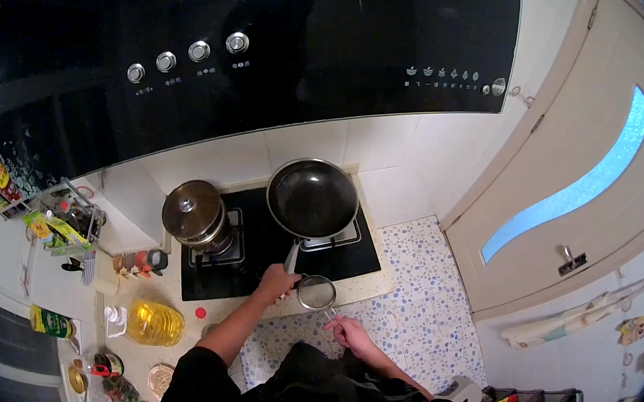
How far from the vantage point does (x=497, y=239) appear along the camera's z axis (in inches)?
51.09

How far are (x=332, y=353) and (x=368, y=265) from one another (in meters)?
0.843

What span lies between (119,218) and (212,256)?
38.1 cm

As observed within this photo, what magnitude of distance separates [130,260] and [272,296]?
70.8 centimetres

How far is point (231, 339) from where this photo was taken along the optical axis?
41.1 centimetres

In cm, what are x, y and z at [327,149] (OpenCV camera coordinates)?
(2.1, -20.4, 96.3)

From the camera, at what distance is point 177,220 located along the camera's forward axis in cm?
68.9

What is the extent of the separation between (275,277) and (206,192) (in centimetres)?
35.9

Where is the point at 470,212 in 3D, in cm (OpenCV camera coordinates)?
(101.5, 8.8, 146.4)

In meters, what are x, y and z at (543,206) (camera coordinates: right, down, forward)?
(1.164, 0.046, 0.905)

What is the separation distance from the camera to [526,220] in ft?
3.374

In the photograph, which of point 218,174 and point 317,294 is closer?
point 317,294

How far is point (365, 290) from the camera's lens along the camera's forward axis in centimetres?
84.7

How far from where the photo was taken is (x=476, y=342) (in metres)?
1.337

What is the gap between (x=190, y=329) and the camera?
2.370 feet

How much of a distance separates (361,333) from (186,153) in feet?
2.915

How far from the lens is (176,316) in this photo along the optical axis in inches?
27.82

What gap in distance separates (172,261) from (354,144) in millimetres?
904

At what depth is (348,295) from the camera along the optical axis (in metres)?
0.846
